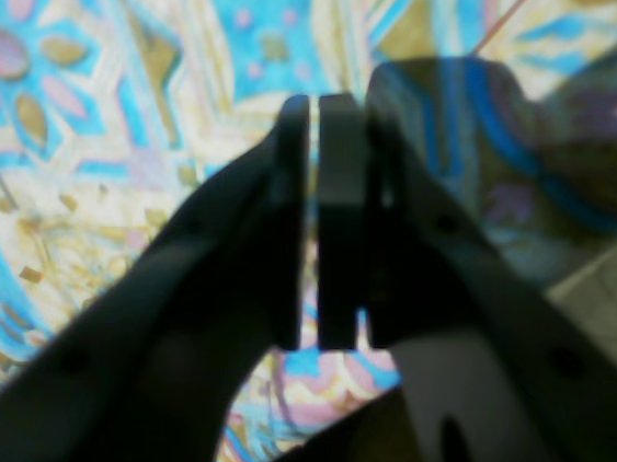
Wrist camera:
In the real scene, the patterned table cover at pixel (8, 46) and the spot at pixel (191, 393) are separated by 5.9 inches, point to point.
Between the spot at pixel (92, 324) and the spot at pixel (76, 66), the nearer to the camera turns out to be the spot at pixel (92, 324).
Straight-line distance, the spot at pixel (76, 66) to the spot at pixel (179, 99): 1.4 inches.
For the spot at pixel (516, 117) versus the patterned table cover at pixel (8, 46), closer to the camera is the spot at pixel (516, 117).
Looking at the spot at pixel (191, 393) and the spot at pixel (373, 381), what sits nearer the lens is the spot at pixel (191, 393).
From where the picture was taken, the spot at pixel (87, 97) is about 7.1 inches away.
